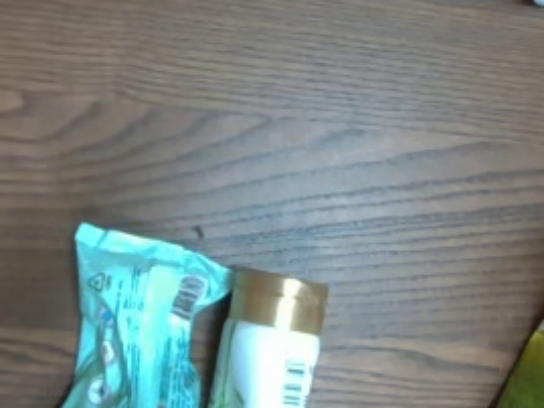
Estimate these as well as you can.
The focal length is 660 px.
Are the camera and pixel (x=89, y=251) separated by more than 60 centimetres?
No

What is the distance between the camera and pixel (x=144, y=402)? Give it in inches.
12.3 inches

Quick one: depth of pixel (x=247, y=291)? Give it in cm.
31.9 centimetres

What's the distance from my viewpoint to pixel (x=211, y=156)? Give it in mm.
362 millimetres

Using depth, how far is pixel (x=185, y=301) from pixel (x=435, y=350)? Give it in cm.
14.7 centimetres

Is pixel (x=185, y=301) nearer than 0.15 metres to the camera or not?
No

